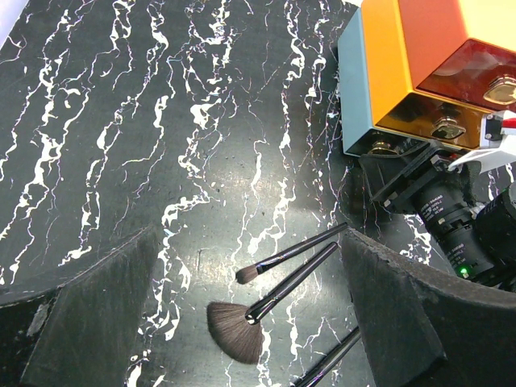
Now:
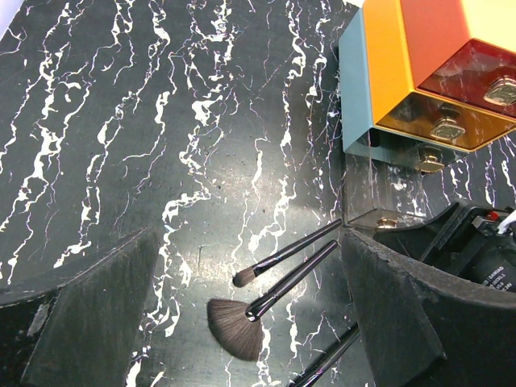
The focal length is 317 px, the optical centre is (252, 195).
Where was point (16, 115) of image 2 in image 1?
[17, 122]
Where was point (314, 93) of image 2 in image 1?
[313, 94]
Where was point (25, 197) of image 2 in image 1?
[26, 203]
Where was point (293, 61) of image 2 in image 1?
[292, 62]
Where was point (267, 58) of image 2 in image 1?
[265, 60]
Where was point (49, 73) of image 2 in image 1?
[49, 80]
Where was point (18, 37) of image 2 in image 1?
[18, 45]
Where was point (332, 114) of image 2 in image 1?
[332, 115]
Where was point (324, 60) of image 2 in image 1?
[323, 61]
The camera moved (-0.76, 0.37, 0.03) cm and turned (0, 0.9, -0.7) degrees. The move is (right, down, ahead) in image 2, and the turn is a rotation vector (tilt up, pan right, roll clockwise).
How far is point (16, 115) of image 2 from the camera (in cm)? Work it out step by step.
In image 1: (17, 122)
Lens distortion: small
Corrected for the turn = (17, 122) rotated by (0, -0.9, 0.7) degrees = (10, 118)
Shift in x = 10 - 16 = -6 px, too small to triangulate
Estimated depth ~ 35.9 cm
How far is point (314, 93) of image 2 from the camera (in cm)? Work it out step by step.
In image 1: (313, 94)
Lens distortion: small
Corrected for the turn = (313, 94) rotated by (0, -0.9, 0.7) degrees = (309, 95)
Shift in x = 309 - 314 = -5 px, too small to triangulate
Estimated depth ~ 50.2 cm
